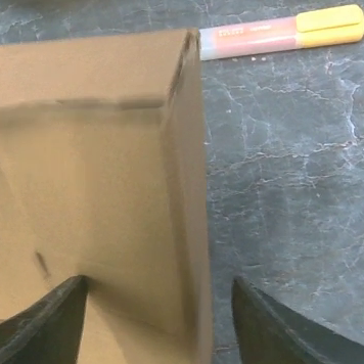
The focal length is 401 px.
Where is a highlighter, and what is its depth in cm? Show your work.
Position in the image: (283, 34)
Endpoints: (280, 18), (284, 51)
Size in pixels = sqrt((284 - 280)^2 + (51 - 18)^2) = 33 px
Actual size ≈ 2.2 cm
Depth = focal length * actual size / size in pixels = 401 * 2.2 / 33 = 26.7 cm
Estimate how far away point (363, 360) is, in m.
0.07
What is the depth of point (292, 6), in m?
0.29
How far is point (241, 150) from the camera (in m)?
0.27
